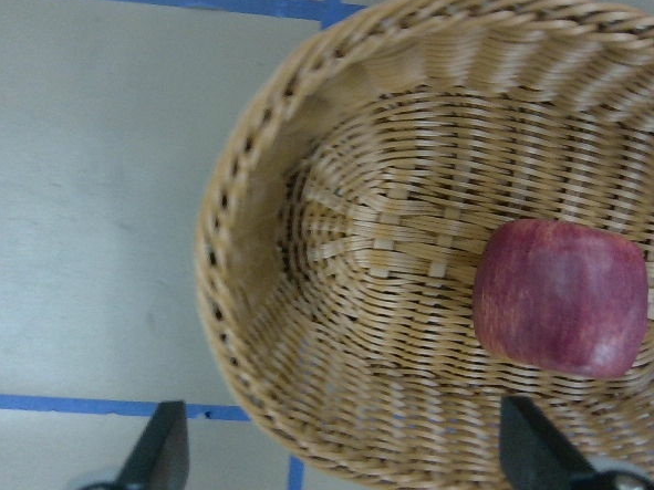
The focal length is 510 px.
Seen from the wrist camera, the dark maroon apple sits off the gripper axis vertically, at 14 millimetres up.
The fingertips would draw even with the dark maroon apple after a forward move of 83 millimetres.
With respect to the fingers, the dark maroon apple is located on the right.
